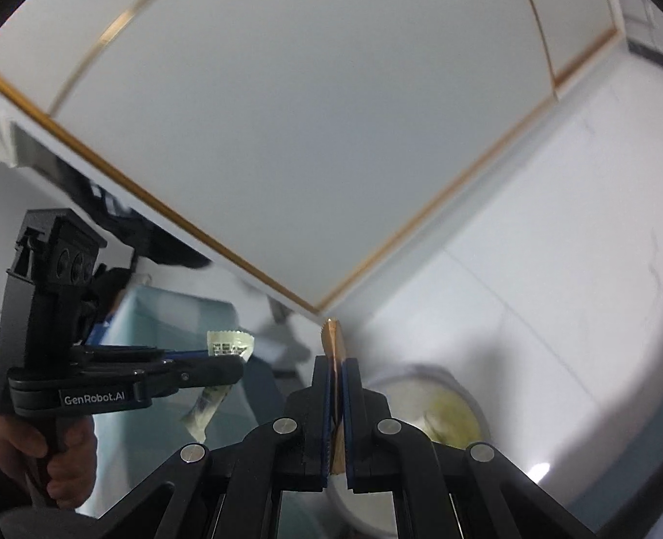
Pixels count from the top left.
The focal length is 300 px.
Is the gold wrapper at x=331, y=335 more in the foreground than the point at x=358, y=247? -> Yes
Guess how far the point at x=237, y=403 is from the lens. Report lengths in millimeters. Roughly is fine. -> 429
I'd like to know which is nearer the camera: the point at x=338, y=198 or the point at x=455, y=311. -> point at x=338, y=198
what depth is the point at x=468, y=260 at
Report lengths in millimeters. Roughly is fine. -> 561
